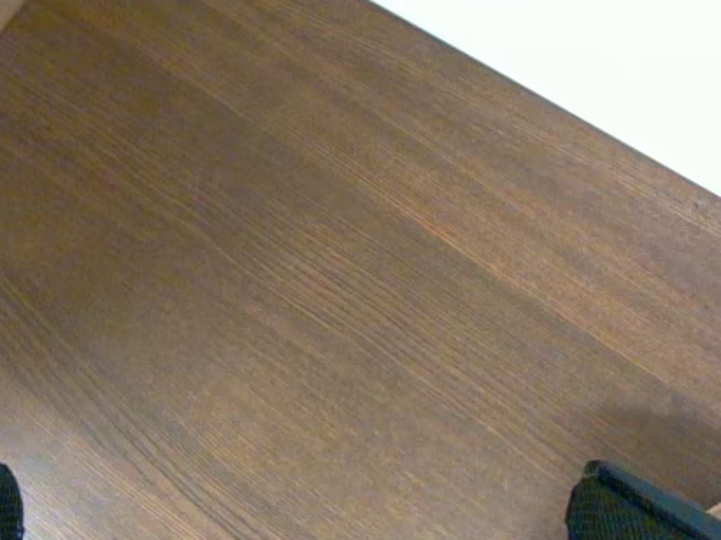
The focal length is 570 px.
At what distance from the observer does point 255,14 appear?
1.627 feet

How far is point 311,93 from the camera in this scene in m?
0.479

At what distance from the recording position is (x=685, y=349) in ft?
1.441

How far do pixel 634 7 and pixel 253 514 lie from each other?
1.380ft

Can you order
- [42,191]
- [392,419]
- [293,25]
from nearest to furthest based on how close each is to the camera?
[392,419]
[42,191]
[293,25]

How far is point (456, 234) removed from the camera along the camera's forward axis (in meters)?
0.455

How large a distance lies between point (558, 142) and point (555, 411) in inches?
8.31

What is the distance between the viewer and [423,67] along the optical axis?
0.488 m

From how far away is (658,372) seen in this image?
0.434 m

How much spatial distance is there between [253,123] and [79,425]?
0.907 feet

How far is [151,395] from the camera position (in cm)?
41.6

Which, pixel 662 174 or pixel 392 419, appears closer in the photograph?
pixel 392 419

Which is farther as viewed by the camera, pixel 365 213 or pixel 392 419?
pixel 365 213

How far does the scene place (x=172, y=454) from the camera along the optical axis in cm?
40.7

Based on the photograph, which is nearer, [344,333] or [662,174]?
[344,333]

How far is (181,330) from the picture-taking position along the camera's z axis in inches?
16.88

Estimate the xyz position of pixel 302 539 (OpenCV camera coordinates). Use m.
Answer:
(-0.042, 0.192, 0.397)

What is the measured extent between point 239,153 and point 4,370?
25.4cm

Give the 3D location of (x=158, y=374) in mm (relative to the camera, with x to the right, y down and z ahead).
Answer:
(-155, 80, 420)

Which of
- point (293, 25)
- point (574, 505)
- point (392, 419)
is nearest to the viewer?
point (574, 505)

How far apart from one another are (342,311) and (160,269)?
0.148m

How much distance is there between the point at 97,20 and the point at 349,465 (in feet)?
1.432

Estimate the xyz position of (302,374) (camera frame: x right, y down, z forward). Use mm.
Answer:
(-45, 79, 424)
